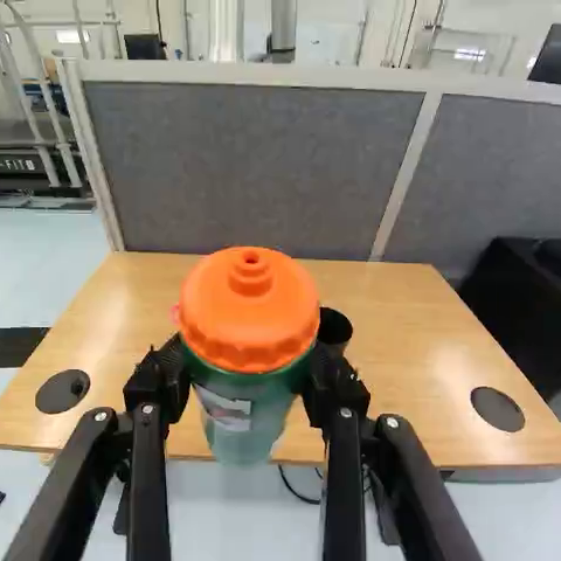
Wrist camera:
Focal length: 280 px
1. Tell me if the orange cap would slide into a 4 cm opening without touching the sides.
No.
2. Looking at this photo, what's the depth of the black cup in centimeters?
Around 49.8 cm.
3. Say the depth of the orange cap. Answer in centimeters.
Around 12.2 cm.
